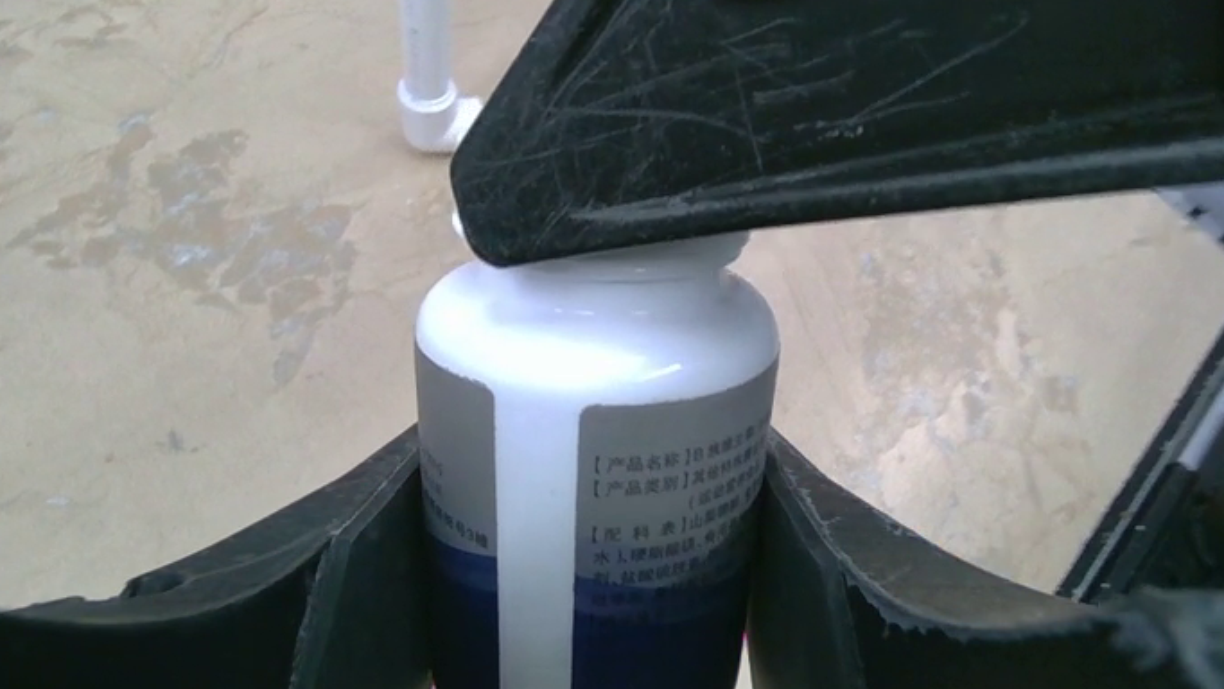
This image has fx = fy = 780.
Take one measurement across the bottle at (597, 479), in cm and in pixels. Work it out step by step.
Physical span ~ 4.6 cm
Edges: (422, 479), (761, 479)
Span in pixels = 761 - 422 = 339 px
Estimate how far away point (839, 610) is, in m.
0.075
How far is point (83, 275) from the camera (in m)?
0.411
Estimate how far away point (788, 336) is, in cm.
47.5
